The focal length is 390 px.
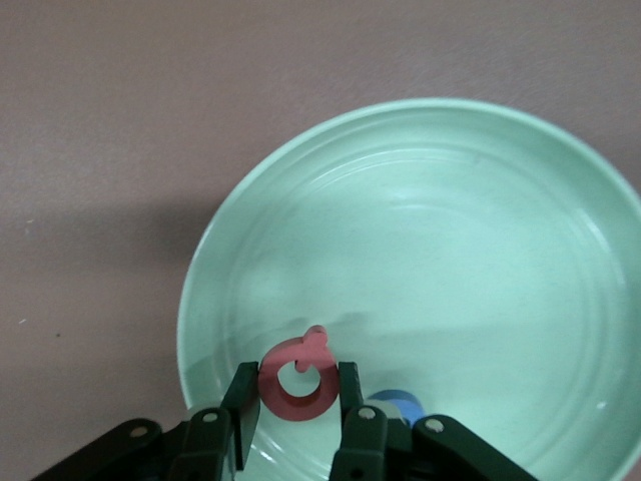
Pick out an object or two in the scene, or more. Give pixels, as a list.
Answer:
- blue letter (393, 399)
- red letter (298, 376)

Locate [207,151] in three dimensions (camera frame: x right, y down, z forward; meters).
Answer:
(-0.050, -0.040, 0.169)

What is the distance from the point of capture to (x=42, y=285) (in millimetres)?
181

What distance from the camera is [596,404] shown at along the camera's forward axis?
0.167 metres

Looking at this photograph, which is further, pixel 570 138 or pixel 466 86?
pixel 466 86

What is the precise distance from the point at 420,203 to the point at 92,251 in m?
0.150

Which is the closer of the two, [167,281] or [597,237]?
[597,237]

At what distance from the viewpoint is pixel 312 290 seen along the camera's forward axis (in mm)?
173

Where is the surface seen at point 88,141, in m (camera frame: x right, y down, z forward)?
(-0.104, -0.044, 0.170)

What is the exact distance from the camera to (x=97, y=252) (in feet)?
0.583

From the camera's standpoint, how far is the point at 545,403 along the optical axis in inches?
6.90

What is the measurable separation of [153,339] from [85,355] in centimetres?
3.6

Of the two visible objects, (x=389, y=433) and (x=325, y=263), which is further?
(x=325, y=263)

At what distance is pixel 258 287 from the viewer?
17.1 cm

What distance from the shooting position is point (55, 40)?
164mm

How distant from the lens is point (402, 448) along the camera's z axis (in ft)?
0.350

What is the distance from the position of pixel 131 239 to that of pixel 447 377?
0.158 meters

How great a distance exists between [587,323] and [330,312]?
11.2cm
